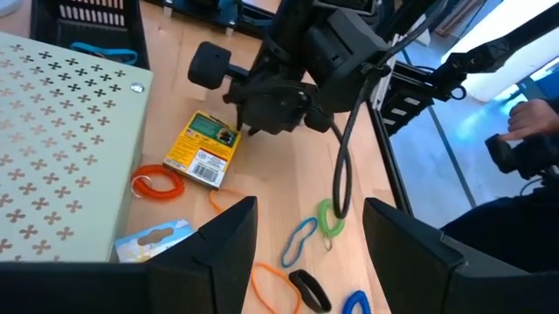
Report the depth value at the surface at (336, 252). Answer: 380 millimeters
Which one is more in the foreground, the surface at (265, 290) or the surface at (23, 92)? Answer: The surface at (23, 92)
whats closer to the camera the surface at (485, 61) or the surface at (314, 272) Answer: The surface at (314, 272)
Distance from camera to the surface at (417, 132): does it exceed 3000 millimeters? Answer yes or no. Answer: No
